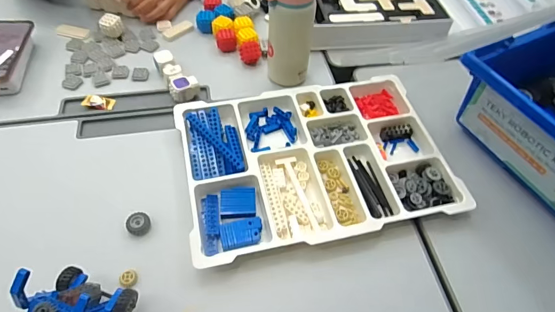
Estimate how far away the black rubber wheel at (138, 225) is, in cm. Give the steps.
Endpoints: (125, 223), (151, 223)
Actual span: about 3.4 cm
Span in the image = 151 - 125 = 26 px
Focal length: about 380 px
Depth = focal length * actual span / span in the image = 380 * 3.4 / 26 = 49.7 cm
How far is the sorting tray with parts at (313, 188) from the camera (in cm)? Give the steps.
Endpoints: (189, 249), (470, 192)
Actual span: about 42.5 cm
Span in the image = sqrt((470 - 189)^2 + (249 - 192)^2) = 287 px
Depth = focal length * actual span / span in the image = 380 * 42.5 / 287 = 56.3 cm
